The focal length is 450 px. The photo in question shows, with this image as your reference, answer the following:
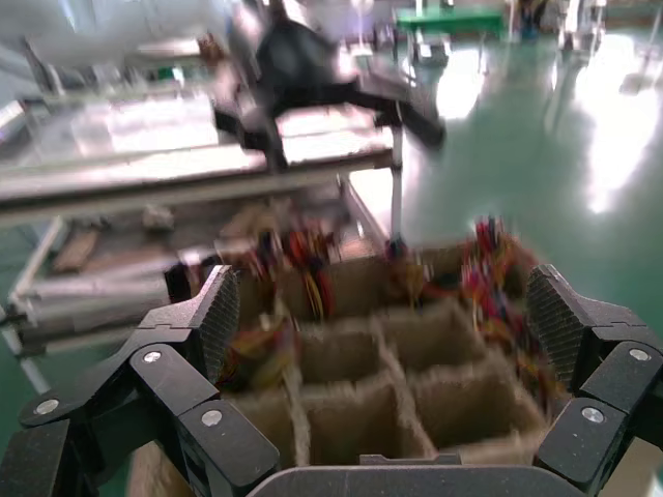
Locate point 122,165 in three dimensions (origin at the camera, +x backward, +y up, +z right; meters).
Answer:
(-1.157, 0.209, -0.523)

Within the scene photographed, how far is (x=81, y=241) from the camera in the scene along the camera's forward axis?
163.0cm

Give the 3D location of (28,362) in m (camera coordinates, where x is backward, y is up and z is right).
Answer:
(-1.315, -0.327, -0.864)

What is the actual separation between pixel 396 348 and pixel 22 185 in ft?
3.375

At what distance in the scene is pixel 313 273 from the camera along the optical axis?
1.618 feet

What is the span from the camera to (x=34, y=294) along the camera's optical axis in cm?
132.2

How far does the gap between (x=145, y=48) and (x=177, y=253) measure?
1.042m

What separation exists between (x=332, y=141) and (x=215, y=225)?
25.67 inches

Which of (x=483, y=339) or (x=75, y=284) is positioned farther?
(x=75, y=284)

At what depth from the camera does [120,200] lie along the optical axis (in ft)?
3.558

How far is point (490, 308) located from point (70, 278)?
138.8cm

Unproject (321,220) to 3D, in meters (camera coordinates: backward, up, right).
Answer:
(-1.638, 0.102, -0.034)

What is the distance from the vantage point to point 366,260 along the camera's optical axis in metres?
0.507

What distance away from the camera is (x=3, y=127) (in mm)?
1387

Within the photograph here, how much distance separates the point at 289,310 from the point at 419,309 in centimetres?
14.5

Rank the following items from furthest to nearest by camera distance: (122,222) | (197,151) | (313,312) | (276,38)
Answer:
(122,222)
(197,151)
(313,312)
(276,38)

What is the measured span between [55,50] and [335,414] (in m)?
0.509

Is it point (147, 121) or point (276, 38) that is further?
point (147, 121)

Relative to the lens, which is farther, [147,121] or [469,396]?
[147,121]

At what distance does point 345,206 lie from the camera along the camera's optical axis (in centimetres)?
172.1

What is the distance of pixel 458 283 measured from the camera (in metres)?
0.490

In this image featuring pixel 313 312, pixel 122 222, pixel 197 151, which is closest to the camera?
pixel 313 312

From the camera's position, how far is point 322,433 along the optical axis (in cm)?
38.3
